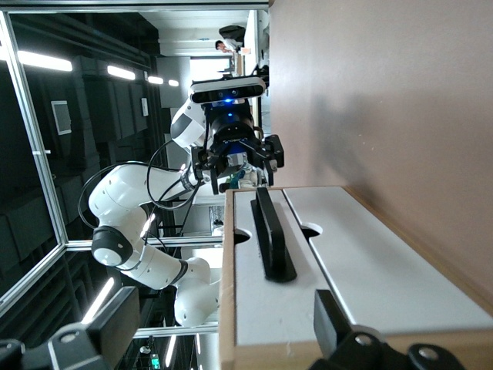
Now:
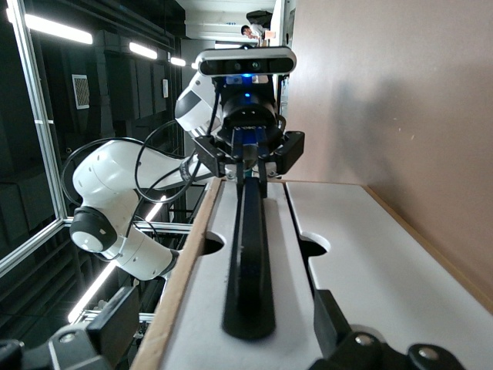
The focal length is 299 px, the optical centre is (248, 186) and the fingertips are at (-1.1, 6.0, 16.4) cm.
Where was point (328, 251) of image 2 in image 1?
[321, 233]
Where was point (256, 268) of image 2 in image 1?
[281, 243]
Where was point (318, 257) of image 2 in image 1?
[315, 237]
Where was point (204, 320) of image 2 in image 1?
[253, 277]
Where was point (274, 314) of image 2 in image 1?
[294, 268]
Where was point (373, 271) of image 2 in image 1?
[352, 242]
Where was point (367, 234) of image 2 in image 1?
[347, 220]
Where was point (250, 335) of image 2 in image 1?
[283, 279]
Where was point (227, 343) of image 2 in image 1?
[270, 285]
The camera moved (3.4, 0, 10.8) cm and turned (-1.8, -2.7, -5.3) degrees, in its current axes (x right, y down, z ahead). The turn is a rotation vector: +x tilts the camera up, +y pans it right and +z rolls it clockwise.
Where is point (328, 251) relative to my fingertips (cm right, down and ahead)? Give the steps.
In image 1: (321, 233)
Lens distortion: small
With the camera's turn undone = (321, 233) rotated by (1.8, 2.7, 5.3) degrees = (331, 231)
Disparity in y = 231 − 251 = -20 px
Pixels from centre = 231 − 186 = 45 px
Depth = (focal length × move down − pixels from centre × move ahead) ÷ disparity = (299 × 0 − 45 × 10.8) ÷ (-20) = (0 − 486) ÷ (-20) = -486 ÷ (-20) = 24.3 cm
Right of the camera = (x − centre x) × depth ÷ focal length = (328 − 248) × 24.3 ÷ 299 = 6.5 cm
Down from the camera = (y − centre y) × depth ÷ focal length = (251 − 186) × 24.3 ÷ 299 = 5.3 cm
Offset = (right, down, depth) − fingertips = (6.5, 5.3, 24.3) − (-1.1, 6.0, 16.4) = (7.6, -0.7, 7.9) cm
Between the fingers? no
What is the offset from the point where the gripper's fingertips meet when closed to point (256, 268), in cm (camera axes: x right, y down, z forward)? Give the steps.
In image 1: (281, 243)
Lens distortion: small
With the camera's turn undone = (281, 243) rotated by (1.8, 2.7, 5.3) degrees = (290, 237)
Disparity in x = 290 − 256 = 34 px
Pixels from centre = 290 − 248 = 42 px
Depth = (focal length × move right − pixels from centre × move ahead) ÷ disparity = (299 × 3.4 − 42 × 10.8) ÷ 34 = (1016.6 − 453.6) ÷ 34 = 563 ÷ 34 = 16.6 cm
Right of the camera = (x − centre x) × depth ÷ focal length = (256 − 248) × 16.6 ÷ 299 = 0.4 cm
Down from the camera = (y − centre y) × depth ÷ focal length = (268 − 186) × 16.6 ÷ 299 = 4.6 cm
Offset = (right, down, depth) − fingertips = (0.4, 4.6, 16.6) − (-1.1, 6.0, 16.4) = (1.5, -1.4, 0.2) cm
Between the fingers? maybe
